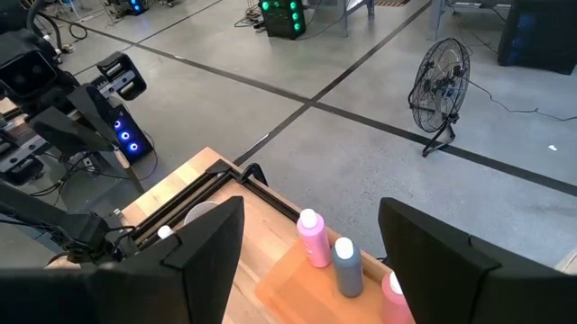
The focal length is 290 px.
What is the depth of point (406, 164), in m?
1.82
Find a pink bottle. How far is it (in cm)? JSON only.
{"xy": [311, 221], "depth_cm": 51.3}
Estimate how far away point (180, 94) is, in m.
3.12
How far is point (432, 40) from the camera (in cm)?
279.4
